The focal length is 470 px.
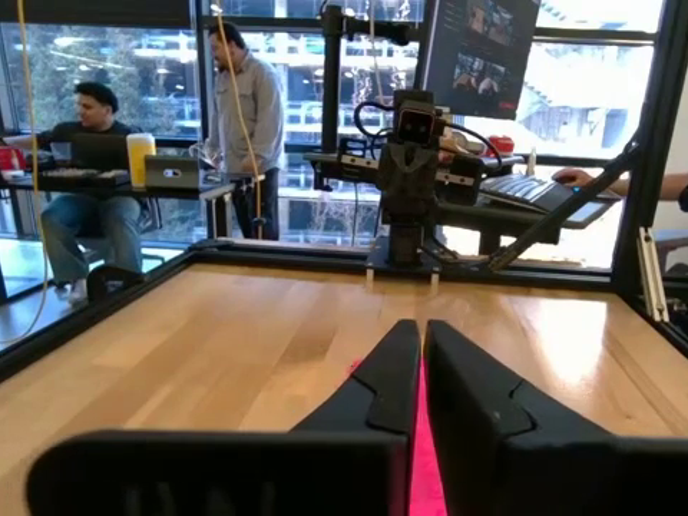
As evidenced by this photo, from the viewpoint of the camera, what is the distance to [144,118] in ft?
11.04

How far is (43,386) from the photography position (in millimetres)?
459

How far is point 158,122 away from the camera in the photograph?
3364mm

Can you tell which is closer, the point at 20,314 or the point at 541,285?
the point at 541,285

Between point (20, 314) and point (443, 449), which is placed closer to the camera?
point (443, 449)

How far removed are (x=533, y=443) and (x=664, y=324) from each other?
697mm

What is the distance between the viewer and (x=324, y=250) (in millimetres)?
858

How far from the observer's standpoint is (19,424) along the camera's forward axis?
1.322 ft

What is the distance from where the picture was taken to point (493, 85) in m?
1.23

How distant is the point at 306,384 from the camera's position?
46.5cm

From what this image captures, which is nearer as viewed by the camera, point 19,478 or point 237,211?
point 19,478

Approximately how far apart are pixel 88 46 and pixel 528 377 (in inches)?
147.24

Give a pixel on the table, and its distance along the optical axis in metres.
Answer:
[290,330], 0.583 metres

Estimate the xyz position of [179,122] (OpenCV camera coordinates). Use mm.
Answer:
(-1143, -950, 3350)

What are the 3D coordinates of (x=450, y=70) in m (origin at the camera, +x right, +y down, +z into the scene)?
(0.249, -0.435, 1.064)

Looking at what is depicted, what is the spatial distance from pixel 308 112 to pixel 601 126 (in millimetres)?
1946

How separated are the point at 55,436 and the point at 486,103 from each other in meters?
1.18

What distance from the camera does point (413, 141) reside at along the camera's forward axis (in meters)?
0.61
